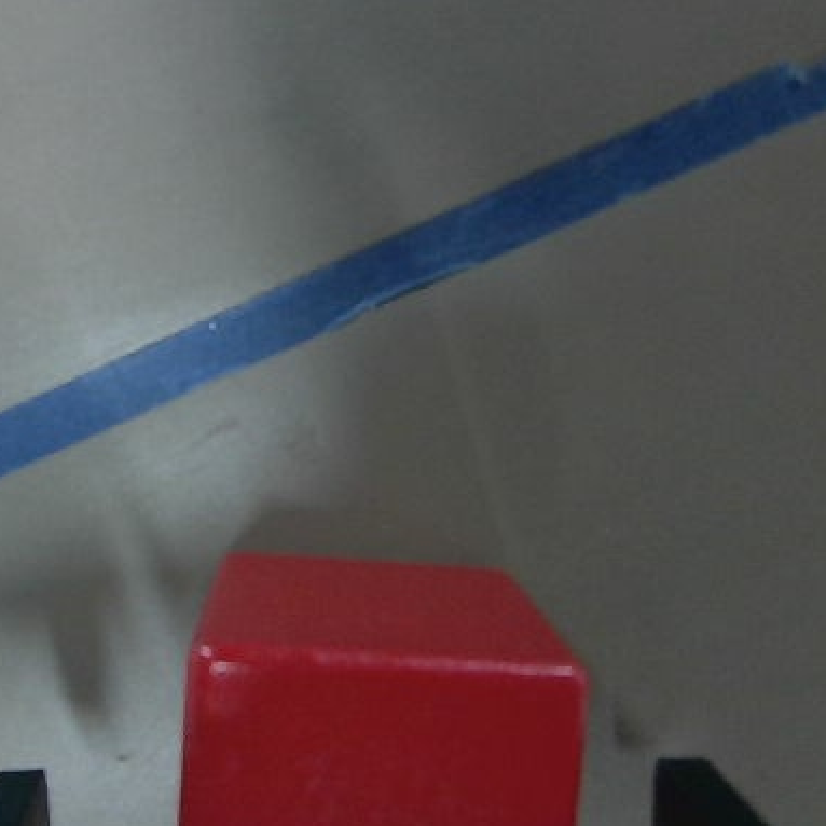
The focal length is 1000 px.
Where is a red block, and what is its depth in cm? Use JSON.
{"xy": [389, 760], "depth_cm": 12.1}
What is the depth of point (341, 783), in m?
0.122
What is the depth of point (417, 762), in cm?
12.1
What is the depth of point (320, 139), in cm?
16.2
